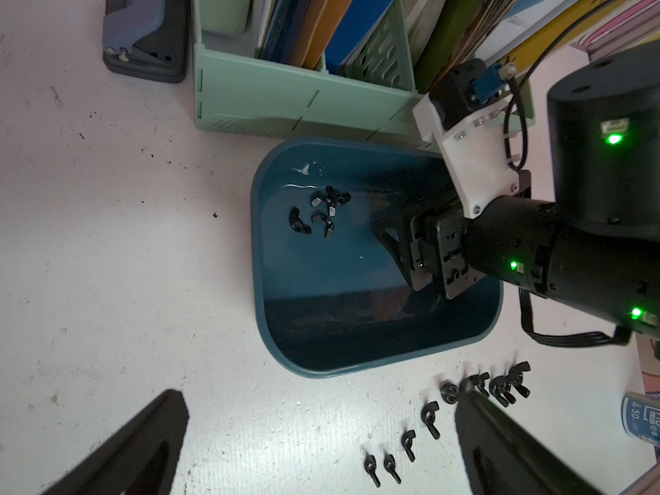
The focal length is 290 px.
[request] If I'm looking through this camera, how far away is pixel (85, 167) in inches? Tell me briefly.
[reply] The camera is separated from pixel (85, 167) by 8.0 inches.
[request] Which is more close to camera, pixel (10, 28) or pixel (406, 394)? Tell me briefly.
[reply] Comparing how far pixel (10, 28) and pixel (406, 394) are from the camera, the nearer is pixel (10, 28).
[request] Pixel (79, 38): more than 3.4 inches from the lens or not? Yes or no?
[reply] yes
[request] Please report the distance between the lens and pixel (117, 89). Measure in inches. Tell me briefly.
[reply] The z-distance from the camera to pixel (117, 89) is 8.6 inches.
